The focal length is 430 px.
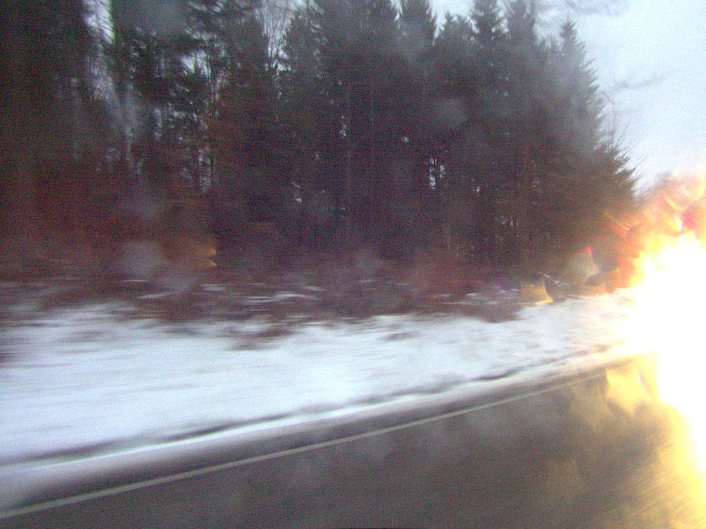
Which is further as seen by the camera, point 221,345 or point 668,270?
point 668,270

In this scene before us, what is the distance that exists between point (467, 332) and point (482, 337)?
2.32 ft

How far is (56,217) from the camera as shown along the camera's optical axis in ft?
71.4

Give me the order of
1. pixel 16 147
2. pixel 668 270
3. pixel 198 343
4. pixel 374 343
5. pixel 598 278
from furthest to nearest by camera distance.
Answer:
pixel 598 278, pixel 16 147, pixel 668 270, pixel 374 343, pixel 198 343

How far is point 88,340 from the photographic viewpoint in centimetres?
780

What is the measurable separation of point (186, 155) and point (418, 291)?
7688mm

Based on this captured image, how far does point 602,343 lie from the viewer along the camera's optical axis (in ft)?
34.8

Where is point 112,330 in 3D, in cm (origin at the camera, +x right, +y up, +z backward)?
(-471, -126, -884)

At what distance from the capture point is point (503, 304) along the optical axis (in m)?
11.1

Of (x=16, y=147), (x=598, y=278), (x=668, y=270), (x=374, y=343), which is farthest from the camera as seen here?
(x=598, y=278)

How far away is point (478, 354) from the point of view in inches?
324

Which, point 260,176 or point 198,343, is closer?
point 198,343

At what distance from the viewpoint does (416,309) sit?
1208 centimetres

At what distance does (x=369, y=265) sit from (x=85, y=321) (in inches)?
316

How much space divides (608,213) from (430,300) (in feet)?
67.3

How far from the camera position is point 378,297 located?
511 inches

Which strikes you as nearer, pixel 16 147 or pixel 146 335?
pixel 146 335

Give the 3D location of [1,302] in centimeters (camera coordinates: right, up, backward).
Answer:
(-535, -55, -696)

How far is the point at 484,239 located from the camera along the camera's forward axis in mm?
22135

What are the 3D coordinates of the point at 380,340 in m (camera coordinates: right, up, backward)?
(0.61, -1.56, -9.31)

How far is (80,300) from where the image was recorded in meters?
11.8

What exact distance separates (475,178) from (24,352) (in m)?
19.5

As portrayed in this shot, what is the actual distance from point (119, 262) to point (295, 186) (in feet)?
35.2
